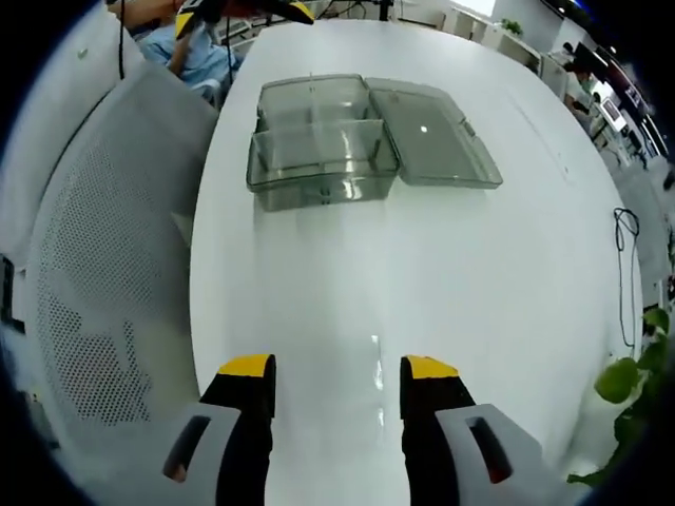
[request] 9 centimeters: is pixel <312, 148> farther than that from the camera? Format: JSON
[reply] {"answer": true}
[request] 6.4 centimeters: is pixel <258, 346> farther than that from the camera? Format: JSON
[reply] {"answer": true}
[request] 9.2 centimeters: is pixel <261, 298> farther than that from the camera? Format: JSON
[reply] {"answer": true}
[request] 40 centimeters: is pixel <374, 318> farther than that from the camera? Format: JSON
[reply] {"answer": false}
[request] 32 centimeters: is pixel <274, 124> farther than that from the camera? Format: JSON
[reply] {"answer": false}
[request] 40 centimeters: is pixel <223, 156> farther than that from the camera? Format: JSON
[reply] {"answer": false}
